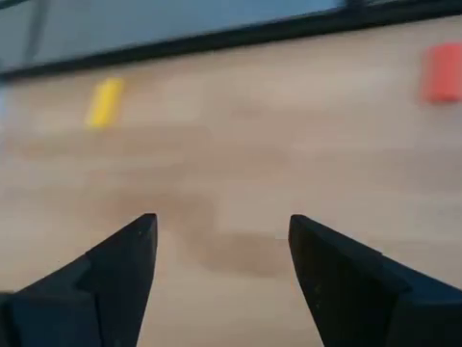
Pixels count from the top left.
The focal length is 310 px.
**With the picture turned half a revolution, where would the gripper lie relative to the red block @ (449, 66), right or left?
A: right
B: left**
A

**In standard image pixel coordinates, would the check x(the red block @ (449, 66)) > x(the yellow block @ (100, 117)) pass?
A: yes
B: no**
A

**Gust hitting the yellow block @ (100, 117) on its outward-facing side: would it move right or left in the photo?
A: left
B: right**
B

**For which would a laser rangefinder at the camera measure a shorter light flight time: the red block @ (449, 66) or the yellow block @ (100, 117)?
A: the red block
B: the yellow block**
A

